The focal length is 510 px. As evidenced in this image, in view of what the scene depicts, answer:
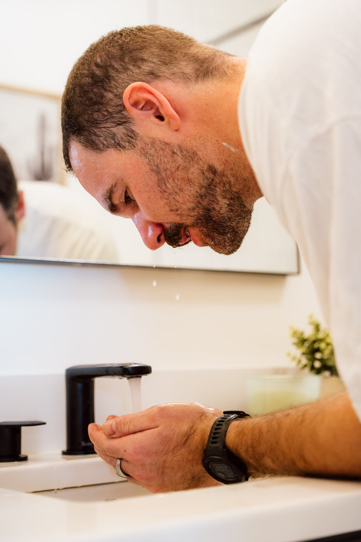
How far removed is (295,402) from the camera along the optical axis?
1.12m

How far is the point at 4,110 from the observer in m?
1.01

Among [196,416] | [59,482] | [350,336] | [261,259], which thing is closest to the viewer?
[350,336]

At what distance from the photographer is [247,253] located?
129 cm

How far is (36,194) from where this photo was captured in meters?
1.02

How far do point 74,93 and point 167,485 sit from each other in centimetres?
65

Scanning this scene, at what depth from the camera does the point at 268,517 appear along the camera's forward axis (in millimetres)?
415

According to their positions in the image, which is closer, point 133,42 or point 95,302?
point 133,42

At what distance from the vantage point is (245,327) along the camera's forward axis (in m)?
1.31

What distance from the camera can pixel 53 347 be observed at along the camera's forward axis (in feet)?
3.48

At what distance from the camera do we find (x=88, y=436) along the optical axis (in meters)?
0.98

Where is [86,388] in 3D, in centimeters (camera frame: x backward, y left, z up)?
(-98, 18, -23)

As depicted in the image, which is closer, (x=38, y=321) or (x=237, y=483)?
(x=237, y=483)

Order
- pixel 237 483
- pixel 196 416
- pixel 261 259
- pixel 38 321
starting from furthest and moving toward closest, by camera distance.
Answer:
pixel 261 259 → pixel 38 321 → pixel 196 416 → pixel 237 483

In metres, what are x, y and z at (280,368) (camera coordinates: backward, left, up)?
(-1.32, -0.26, -0.25)

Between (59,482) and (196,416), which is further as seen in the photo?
(59,482)

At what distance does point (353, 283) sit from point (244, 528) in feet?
0.72

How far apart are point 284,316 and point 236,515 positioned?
101 cm

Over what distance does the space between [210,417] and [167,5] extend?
959mm

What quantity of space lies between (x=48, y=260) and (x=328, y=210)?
0.68m

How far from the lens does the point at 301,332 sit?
129cm

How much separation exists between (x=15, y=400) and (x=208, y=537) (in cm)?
68

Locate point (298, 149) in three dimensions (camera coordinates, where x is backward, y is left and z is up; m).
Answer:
(-0.48, -0.11, 0.11)
